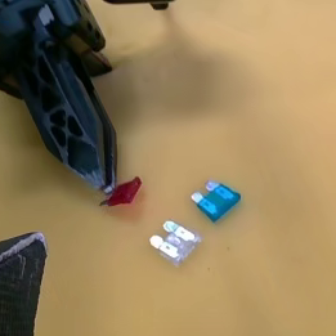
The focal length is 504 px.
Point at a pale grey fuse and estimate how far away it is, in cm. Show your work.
Pixel: (174, 243)
Opposite edges: (164, 254), (185, 228)
Span in the image = √((185 - 164)² + (254 - 228)²) = 33 px
Actual span ≈ 1.6 cm
Distance = focal length × actual span / span in the image = 504 × 1.6 / 33 = 24.4 cm
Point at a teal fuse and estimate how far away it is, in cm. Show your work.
Pixel: (218, 201)
Opposite edges: (206, 189), (229, 211)
Span in the image = √((229 - 206)² + (211 - 189)²) = 32 px
Actual span ≈ 1.5 cm
Distance = focal length × actual span / span in the image = 504 × 1.5 / 32 = 23.6 cm
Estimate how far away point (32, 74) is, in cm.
24.7
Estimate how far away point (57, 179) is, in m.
0.255
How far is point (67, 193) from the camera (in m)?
0.250
